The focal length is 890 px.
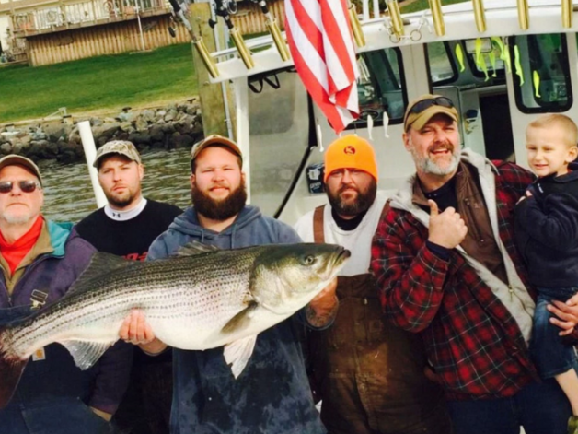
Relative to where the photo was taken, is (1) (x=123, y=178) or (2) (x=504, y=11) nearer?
(1) (x=123, y=178)

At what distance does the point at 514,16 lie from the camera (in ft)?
20.6

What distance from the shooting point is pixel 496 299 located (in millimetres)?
3871

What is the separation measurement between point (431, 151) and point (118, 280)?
1.50 m

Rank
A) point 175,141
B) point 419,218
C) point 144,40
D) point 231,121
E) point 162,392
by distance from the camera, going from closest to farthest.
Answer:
point 419,218 → point 162,392 → point 231,121 → point 175,141 → point 144,40

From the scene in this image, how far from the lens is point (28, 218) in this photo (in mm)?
4125

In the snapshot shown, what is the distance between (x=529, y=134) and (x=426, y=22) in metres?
2.90

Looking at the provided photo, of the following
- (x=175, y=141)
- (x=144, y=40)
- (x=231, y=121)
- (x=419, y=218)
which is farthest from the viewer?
(x=144, y=40)

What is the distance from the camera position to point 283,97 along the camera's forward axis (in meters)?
7.87

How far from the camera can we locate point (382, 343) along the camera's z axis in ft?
13.8

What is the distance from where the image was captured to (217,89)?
9226 millimetres

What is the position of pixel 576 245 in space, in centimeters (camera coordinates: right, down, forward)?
(121, 12, 374)

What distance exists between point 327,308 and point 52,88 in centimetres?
4439

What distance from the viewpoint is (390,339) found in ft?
13.8

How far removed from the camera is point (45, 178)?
30.7 m

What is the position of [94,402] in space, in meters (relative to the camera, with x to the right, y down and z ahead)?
(-0.93, 0.88, 4.21)

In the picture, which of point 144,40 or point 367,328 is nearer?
point 367,328

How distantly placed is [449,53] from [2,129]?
35.5 metres

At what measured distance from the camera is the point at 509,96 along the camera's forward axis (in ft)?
24.5

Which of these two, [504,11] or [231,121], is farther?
[231,121]

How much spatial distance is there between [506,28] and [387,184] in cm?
189

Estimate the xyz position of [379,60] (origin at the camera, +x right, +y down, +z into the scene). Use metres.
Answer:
(0.78, -1.35, 7.66)

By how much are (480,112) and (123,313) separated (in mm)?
5578
